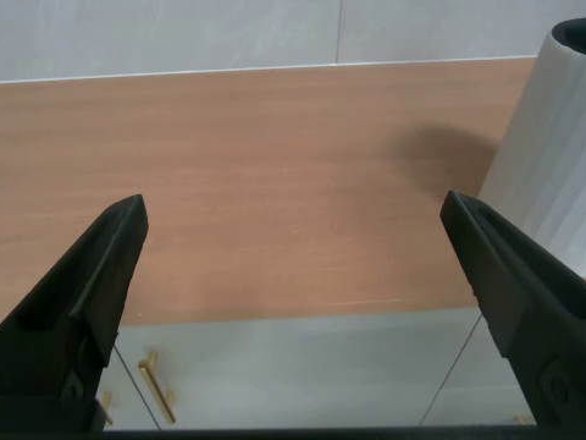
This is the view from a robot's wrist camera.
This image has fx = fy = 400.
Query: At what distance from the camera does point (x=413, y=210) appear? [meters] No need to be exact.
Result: 0.47 m.
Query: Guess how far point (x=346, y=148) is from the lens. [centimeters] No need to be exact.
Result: 57 cm.
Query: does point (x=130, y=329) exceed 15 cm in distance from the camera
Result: Yes.
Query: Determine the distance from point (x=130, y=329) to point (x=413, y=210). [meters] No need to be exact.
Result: 0.33 m.
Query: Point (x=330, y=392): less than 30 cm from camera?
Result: No.
